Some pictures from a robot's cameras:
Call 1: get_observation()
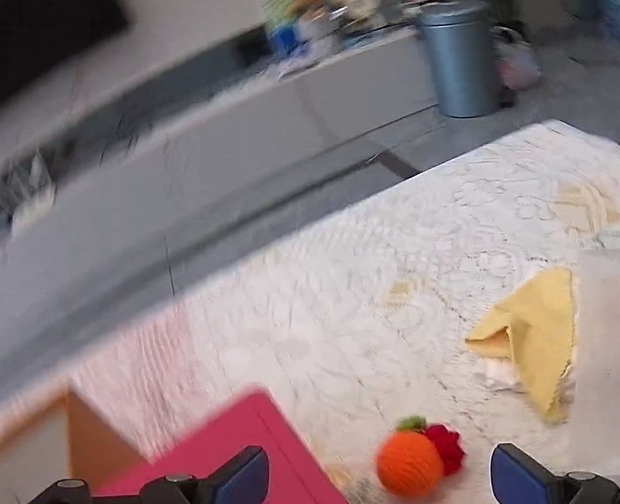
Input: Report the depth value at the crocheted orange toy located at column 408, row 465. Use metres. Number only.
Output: 0.26
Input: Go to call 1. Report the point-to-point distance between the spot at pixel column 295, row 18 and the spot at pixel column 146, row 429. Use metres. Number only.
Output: 1.62
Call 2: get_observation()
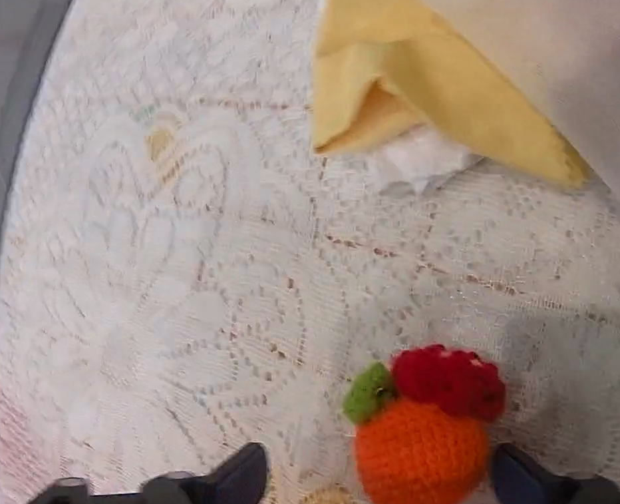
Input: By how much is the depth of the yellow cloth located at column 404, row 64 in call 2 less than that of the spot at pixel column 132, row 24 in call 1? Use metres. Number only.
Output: 1.35
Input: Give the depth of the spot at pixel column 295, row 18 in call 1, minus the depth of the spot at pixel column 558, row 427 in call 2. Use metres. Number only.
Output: 1.55
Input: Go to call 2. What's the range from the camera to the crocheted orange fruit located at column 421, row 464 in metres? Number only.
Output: 0.11
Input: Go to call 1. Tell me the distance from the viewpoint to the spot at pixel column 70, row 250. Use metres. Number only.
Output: 1.61
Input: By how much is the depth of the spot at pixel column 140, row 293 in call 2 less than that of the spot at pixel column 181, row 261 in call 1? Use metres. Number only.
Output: 1.29
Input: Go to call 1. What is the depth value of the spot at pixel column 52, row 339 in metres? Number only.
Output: 1.48
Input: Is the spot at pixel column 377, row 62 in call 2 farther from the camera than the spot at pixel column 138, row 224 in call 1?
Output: nope
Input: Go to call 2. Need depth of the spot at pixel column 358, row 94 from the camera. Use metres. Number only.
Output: 0.14
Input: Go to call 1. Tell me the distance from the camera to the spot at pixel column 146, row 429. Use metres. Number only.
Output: 0.42
